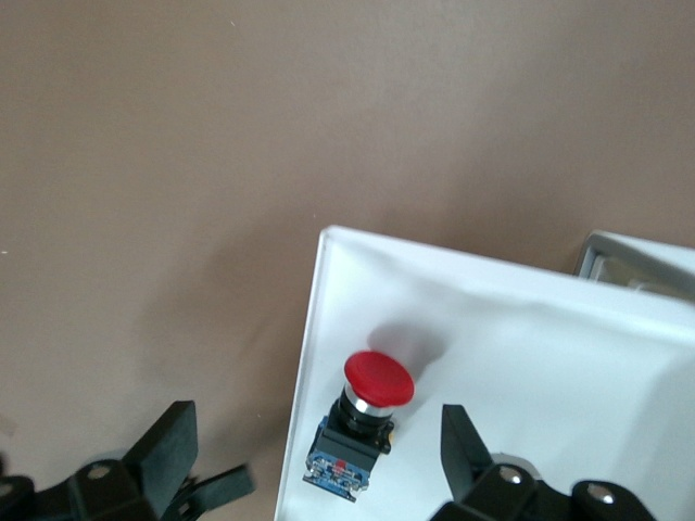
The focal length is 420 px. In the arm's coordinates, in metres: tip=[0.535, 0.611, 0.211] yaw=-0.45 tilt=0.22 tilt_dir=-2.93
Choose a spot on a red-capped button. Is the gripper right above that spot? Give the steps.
Red-capped button: pixel (363, 419)
Going straight down, the gripper lands at: (352, 335)
Error right in the image ≈ 0.008 m
Error up in the image ≈ -0.043 m
Image right, in the arm's axes = (cos(yaw), sin(yaw)) = (cos(-0.45), sin(-0.45)) = (0.900, -0.435)
Image up, in the arm's axes = (-sin(yaw), cos(yaw)) = (0.435, 0.900)
Move = error right × image right + error up × image up = 0.008 × (0.900, -0.435) + (-0.043) × (0.435, 0.900) = (-0.012, -0.042) m
Goal = tip + move = (0.535, 0.611) + (-0.012, -0.042) = (0.523, 0.569) m
Distance to move = √((-0.012)² + (-0.042)²) = 0.044 m
Lined up (within 0.02 m)? 0.044 ≥ 0.02, so no
